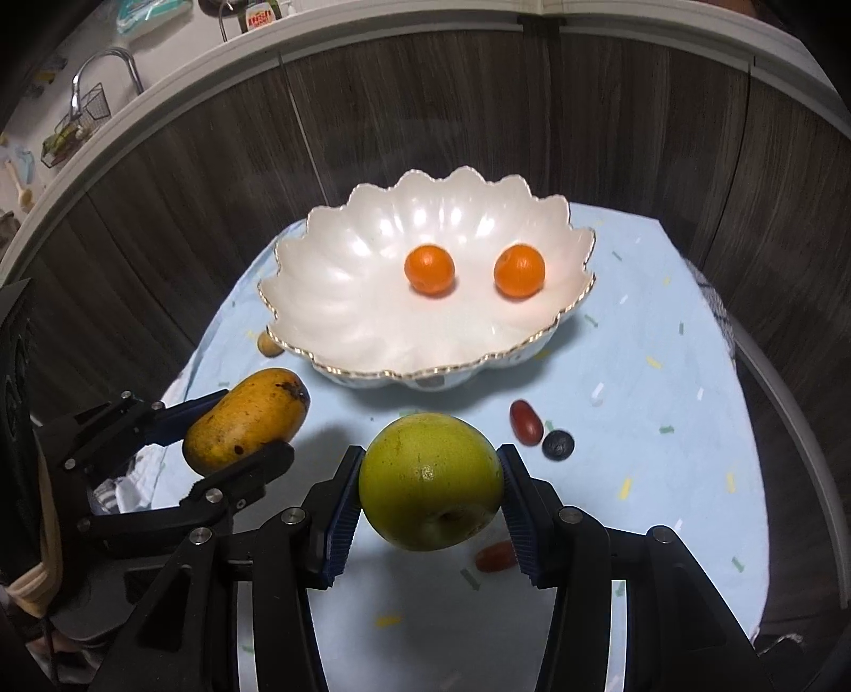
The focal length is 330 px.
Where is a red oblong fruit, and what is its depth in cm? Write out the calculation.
Position in the image: (527, 426)
Opposite edges: (514, 401), (536, 444)
Apparent span = √((536 - 514)² + (444 - 401)²) = 48 px
Physical span ≈ 3.2 cm
Depth = focal length · physical span / apparent span = 330 · 3.2 / 48 = 22.0 cm
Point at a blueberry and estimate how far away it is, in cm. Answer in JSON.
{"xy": [557, 447], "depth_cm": 19.4}
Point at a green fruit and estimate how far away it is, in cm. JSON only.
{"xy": [430, 484], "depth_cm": 8.6}
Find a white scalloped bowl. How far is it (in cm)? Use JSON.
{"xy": [344, 304], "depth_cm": 30.4}
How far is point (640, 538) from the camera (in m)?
0.066
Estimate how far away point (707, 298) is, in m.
0.253
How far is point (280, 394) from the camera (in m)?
0.139
